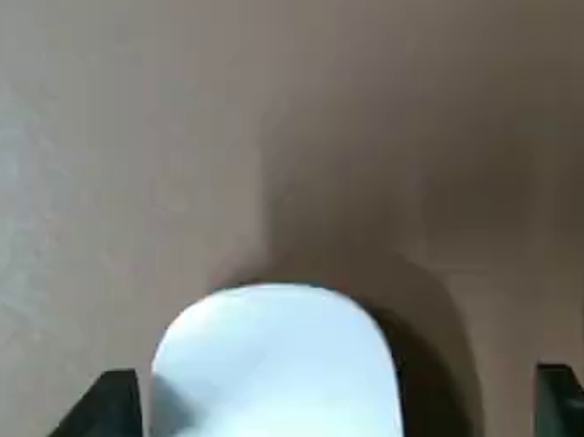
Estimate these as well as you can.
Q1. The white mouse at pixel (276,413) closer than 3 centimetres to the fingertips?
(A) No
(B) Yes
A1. (B)

